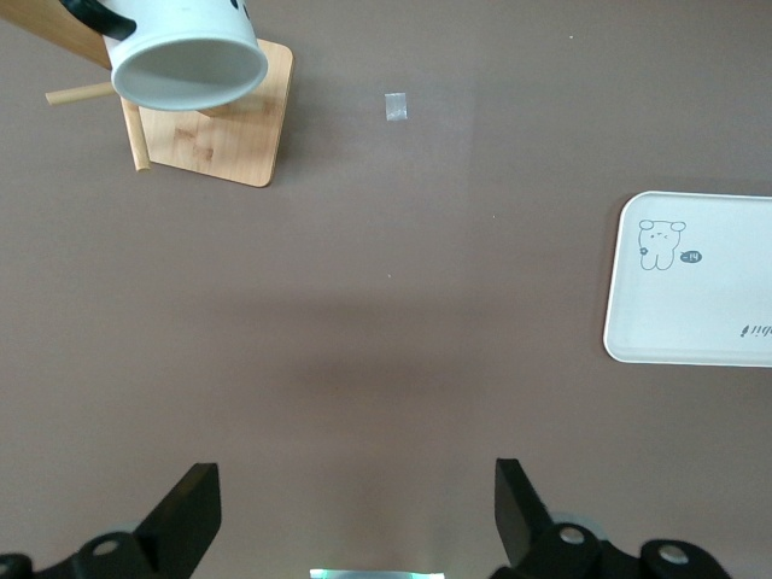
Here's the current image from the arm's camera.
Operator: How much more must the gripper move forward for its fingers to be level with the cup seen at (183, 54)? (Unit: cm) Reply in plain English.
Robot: The gripper's remaining advance to be level with the cup seen at (183, 54) is 18.0 cm.
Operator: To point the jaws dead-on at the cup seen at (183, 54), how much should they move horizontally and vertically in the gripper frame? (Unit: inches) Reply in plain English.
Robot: To center the cup seen at (183, 54) on the tool axis, the gripper moves 5.3 in to the left and 8.5 in up.
